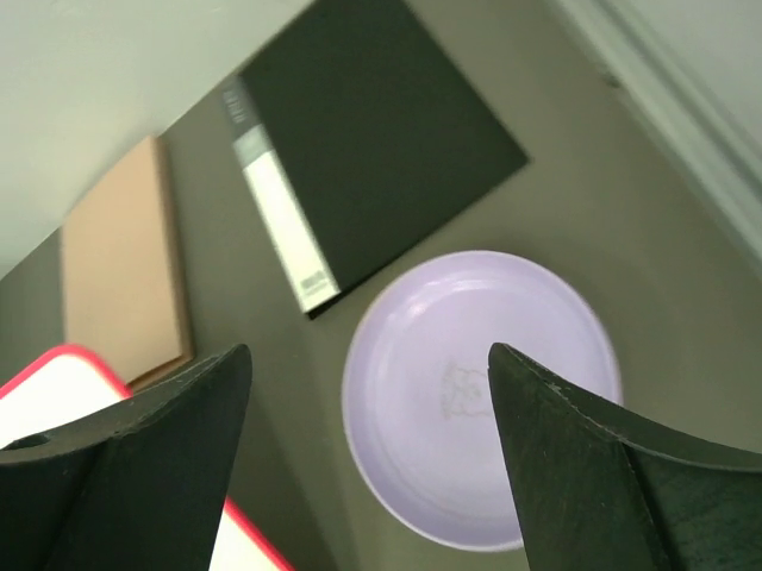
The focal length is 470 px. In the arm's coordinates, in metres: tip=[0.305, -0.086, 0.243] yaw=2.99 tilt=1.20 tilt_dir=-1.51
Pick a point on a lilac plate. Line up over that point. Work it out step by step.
Lilac plate: pixel (419, 419)
Going straight down, the gripper lands at: (523, 390)
Gap right in the image ~ -0.078 m
Gap up in the image ~ -0.020 m
Image right, in the arm's axes = (cos(yaw), sin(yaw)) = (cos(2.99), sin(2.99)) = (-0.989, 0.151)
Image up, in the arm's axes = (-sin(yaw), cos(yaw)) = (-0.151, -0.989)
Move = gap right * image right + gap up * image up = -0.078 * (-0.989, 0.151) + (-0.020) * (-0.151, -0.989) = (0.080, 0.008) m
Goal = tip + move = (0.305, -0.086) + (0.080, 0.008) = (0.385, -0.078) m
Length of the move = sqrt(0.080**2 + 0.008**2) = 0.080 m
Lined up already (within 0.02 m)? 0.080 >= 0.02, so no
